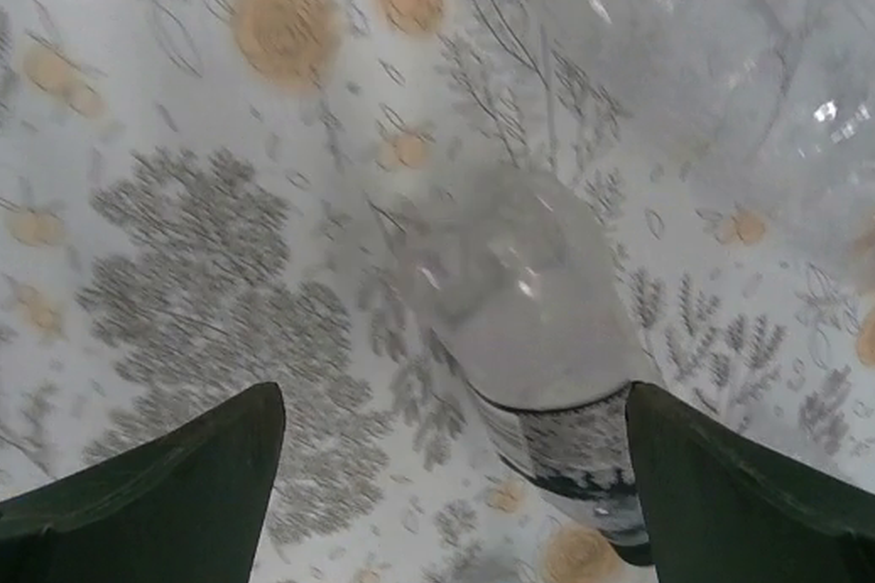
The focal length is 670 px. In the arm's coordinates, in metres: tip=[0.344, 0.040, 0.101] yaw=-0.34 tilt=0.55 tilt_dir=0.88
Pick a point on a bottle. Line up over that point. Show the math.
Bottle: at (510, 271)
Where the gripper would land: (404, 277)
Gap right in the image ≈ 0.023 m
Gap up in the image ≈ 0.017 m
Image right, in the arm's axes = (cos(yaw), sin(yaw)) = (cos(-0.34), sin(-0.34)) = (0.943, -0.333)
Image up, in the arm's axes = (-sin(yaw), cos(yaw)) = (0.333, 0.943)
Move = gap right * image right + gap up * image up = 0.023 * (0.943, -0.333) + 0.017 * (0.333, 0.943) = (0.027, 0.008) m
Target = tip + move = (0.344, 0.040) + (0.027, 0.008) = (0.371, 0.048) m
Length of the move = sqrt(0.027^2 + 0.008^2) = 0.028 m
Lined up already (within 0.02 m)? 0.028 >= 0.02, so no
